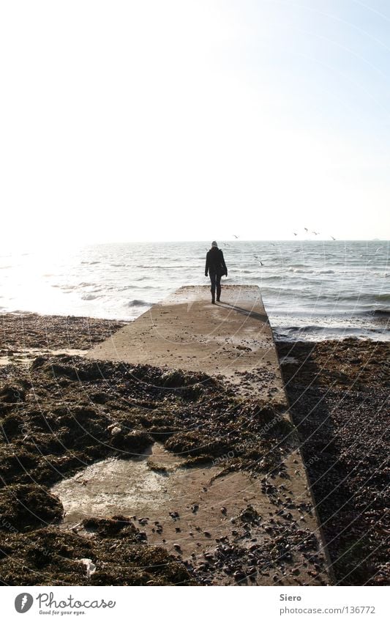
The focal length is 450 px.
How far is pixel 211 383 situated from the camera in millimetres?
6207

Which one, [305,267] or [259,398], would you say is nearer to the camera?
[259,398]

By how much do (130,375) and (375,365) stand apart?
6.89 meters

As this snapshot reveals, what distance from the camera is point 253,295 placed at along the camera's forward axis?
16.1 metres

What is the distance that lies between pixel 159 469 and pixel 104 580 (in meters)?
1.51

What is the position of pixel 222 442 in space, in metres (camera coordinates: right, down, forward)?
(0.29, 1.39, 4.75)

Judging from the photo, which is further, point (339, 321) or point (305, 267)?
point (305, 267)

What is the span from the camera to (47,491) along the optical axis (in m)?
3.96

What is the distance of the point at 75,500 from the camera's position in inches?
152

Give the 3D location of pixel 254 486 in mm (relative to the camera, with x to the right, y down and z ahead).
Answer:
(520, 1541, 3924)

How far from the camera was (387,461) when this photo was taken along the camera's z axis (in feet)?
18.6

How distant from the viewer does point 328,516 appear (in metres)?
4.47

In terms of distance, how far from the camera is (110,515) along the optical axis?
3.65 m

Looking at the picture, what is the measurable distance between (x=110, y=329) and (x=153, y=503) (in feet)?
40.6

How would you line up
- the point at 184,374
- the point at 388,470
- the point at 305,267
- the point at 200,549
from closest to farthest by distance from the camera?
the point at 200,549 → the point at 388,470 → the point at 184,374 → the point at 305,267

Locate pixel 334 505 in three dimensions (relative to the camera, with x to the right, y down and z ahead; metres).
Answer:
(1.46, 2.03, 4.66)

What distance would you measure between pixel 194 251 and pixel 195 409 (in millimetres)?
67637

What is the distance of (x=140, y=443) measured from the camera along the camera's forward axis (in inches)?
191

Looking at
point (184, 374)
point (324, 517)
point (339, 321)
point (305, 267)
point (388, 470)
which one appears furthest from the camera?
point (305, 267)

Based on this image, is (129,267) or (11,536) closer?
(11,536)

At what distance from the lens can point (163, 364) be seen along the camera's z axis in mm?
7387

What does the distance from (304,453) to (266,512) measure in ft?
8.18

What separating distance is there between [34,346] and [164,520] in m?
9.94
